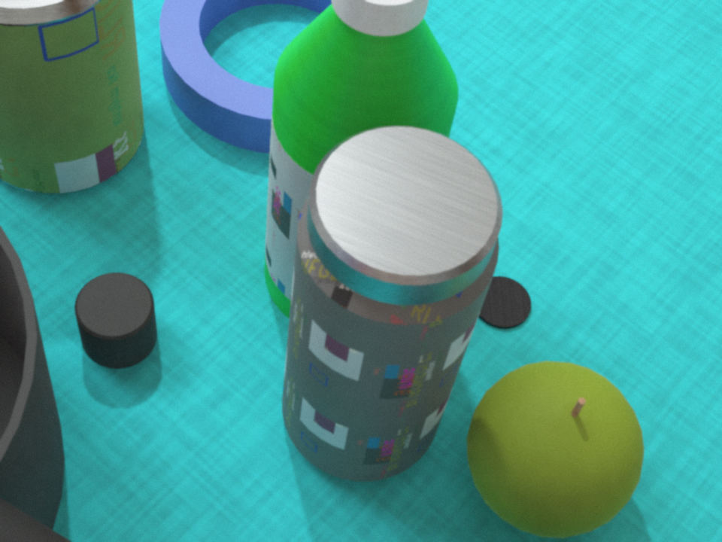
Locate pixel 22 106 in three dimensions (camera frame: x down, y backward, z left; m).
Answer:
(-0.063, -0.448, 0.130)

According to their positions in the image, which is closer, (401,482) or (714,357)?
(401,482)

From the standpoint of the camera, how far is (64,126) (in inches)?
18.16

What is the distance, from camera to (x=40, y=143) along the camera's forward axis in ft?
1.533

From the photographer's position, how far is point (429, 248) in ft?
1.079

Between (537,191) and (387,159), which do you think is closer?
(387,159)

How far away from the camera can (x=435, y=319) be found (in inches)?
13.37

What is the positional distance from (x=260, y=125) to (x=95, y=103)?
7.8 cm

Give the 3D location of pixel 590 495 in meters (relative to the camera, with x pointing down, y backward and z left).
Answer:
(0.077, -0.399, -0.079)

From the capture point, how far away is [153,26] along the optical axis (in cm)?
55.8

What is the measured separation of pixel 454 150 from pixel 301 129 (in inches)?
2.26

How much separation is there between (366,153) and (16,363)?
0.187m

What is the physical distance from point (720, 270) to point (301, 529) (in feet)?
0.724

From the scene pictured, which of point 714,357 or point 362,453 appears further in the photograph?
point 714,357

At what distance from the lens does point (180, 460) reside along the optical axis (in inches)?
17.42

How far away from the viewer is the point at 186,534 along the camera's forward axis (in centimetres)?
42.7

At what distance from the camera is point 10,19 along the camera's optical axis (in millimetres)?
410
